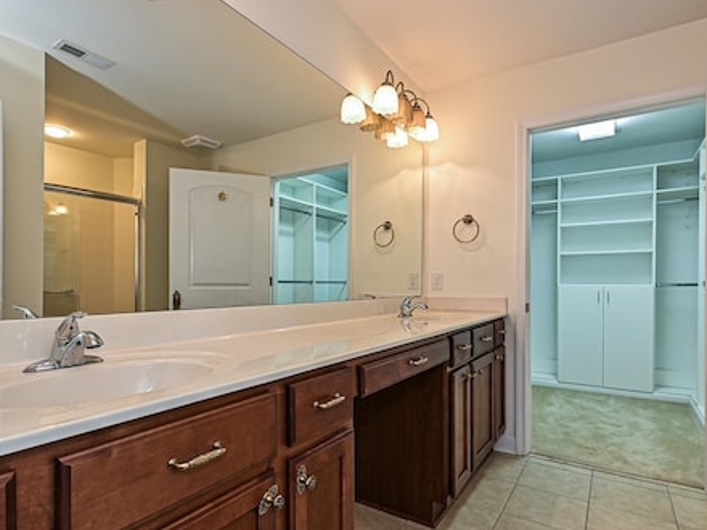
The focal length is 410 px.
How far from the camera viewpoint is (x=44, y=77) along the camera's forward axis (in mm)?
1024

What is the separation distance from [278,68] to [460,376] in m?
1.49

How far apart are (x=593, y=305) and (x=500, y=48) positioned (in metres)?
2.61

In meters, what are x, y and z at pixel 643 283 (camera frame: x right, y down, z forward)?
(2.65, 0.18, 3.88)

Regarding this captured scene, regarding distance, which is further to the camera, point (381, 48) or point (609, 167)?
point (609, 167)

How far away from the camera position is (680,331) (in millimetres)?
3748

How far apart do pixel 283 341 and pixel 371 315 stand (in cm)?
99

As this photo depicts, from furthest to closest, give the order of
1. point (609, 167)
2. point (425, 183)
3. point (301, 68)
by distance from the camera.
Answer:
point (609, 167) > point (425, 183) > point (301, 68)

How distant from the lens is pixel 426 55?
2.44 m

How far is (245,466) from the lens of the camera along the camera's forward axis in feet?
2.46

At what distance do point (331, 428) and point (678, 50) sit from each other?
2511 millimetres

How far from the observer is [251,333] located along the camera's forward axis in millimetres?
1478

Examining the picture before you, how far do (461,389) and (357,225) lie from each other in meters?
0.95

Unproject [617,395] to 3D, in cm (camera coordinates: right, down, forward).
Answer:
(233, 117, 367)

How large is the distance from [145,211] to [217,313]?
40 cm

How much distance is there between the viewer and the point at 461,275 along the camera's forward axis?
2.63 meters

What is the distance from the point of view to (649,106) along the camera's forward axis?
2.23m

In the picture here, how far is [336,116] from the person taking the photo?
2049mm

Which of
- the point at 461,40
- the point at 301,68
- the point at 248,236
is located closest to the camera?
the point at 248,236

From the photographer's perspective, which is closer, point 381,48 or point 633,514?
point 633,514

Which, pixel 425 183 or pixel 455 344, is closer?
pixel 455 344

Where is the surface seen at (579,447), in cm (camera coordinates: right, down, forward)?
(138, 112, 251)

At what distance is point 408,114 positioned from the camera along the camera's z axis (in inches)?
97.6
